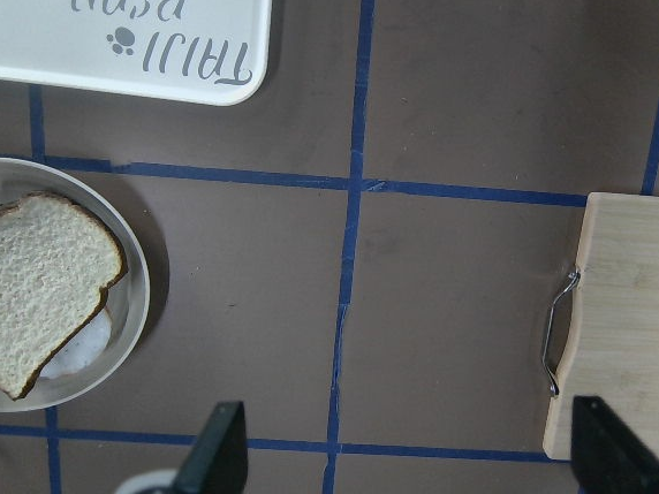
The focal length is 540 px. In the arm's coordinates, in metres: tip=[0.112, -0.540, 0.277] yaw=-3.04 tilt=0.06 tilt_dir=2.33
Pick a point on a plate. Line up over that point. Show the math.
Plate: at (19, 177)
Going straight down, the gripper lands at: (367, 233)
Error right in the image: about -0.270 m
Error up in the image: about 0.053 m
Image right, in the arm's axes = (cos(yaw), sin(yaw)) = (cos(-3.04), sin(-3.04)) = (-0.995, -0.101)
Image up, in the arm's axes = (-sin(yaw), cos(yaw)) = (0.101, -0.995)
Move = error right * image right + error up * image up = -0.270 * (-0.995, -0.101) + 0.053 * (0.101, -0.995) = (0.274, -0.025) m
Goal = tip + move = (0.112, -0.540) + (0.274, -0.025) = (0.386, -0.565) m
Length of the move = sqrt(0.274^2 + (-0.025)^2) = 0.275 m
Lined up before moving (within 0.02 m)? 0.275 >= 0.02, so no
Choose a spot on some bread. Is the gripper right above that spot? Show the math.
Bread: at (59, 258)
Going straight down, the gripper lands at: (367, 233)
Error right in the image: about -0.238 m
Error up in the image: about -0.010 m
Image right, in the arm's axes = (cos(yaw), sin(yaw)) = (cos(-3.04), sin(-3.04)) = (-0.995, -0.101)
Image up, in the arm's axes = (-sin(yaw), cos(yaw)) = (0.101, -0.995)
Move = error right * image right + error up * image up = -0.238 * (-0.995, -0.101) + (-0.010) * (0.101, -0.995) = (0.236, 0.034) m
Goal = tip + move = (0.112, -0.540) + (0.236, 0.034) = (0.348, -0.506) m
Length of the move = sqrt(0.236^2 + 0.034^2) = 0.238 m
Lined up (within 0.02 m)? 0.238 >= 0.02, so no
